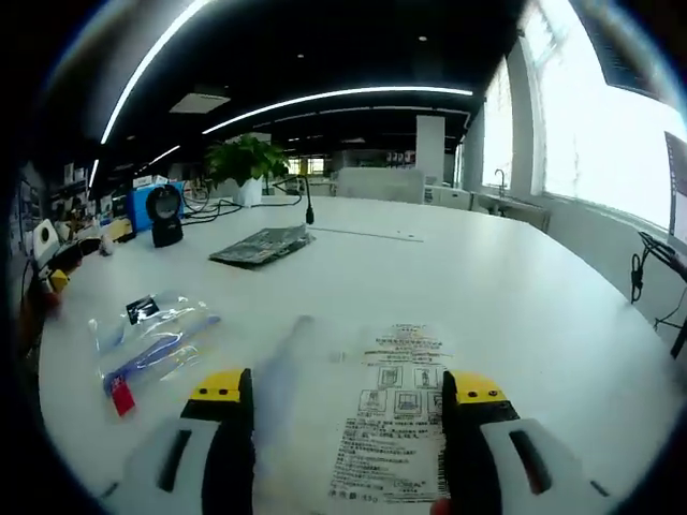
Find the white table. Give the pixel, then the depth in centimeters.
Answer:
(516, 279), 26.4 centimeters

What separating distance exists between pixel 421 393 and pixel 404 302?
0.355 feet

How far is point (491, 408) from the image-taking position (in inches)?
2.43

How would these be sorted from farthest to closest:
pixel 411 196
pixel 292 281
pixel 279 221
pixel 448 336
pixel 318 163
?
pixel 318 163, pixel 411 196, pixel 279 221, pixel 292 281, pixel 448 336

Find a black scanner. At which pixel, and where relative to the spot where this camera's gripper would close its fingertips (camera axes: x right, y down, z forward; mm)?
(164,215), offset (-428, -164, 227)

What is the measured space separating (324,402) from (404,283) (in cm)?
16.8

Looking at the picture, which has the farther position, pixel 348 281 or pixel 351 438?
pixel 348 281

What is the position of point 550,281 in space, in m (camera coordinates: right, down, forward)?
(0.300, 0.026, 0.258)

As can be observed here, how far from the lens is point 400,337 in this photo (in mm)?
162

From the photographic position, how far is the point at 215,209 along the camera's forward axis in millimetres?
780

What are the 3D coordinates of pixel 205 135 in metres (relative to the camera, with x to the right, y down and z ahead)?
(-3.802, -3.258, 4.098)

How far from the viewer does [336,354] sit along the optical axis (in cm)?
14.5

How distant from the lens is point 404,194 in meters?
1.026

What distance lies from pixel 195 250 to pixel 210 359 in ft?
1.000

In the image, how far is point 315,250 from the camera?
34.5 centimetres

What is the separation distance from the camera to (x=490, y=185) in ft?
9.284

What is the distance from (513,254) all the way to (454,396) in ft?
1.301

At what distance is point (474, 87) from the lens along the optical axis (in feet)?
8.331

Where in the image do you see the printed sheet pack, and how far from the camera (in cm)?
(392,423), 9.4 cm

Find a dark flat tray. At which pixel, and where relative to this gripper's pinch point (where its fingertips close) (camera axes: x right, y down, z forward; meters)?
[261, 246], offset (-0.156, -0.084, 0.196)
